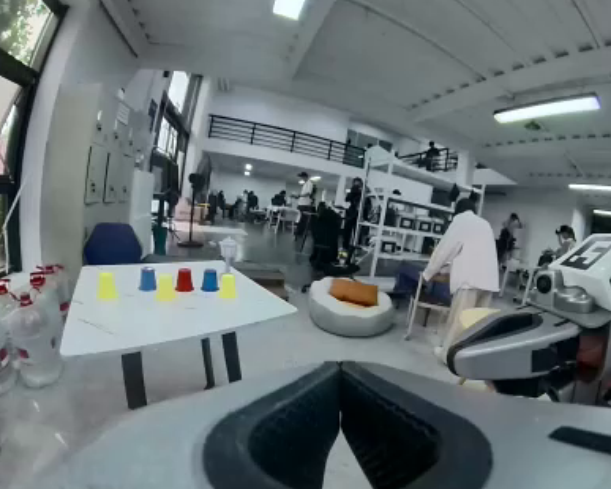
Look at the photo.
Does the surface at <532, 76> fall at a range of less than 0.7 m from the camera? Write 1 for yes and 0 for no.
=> 0
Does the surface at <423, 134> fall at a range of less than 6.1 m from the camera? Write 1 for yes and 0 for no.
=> 1
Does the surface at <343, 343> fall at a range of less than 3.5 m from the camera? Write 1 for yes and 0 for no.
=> 1
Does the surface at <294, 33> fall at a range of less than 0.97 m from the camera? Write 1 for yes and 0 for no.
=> 0
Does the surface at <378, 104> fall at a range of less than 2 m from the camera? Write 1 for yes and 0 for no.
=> 0
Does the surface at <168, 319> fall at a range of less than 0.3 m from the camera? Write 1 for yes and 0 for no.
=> 0
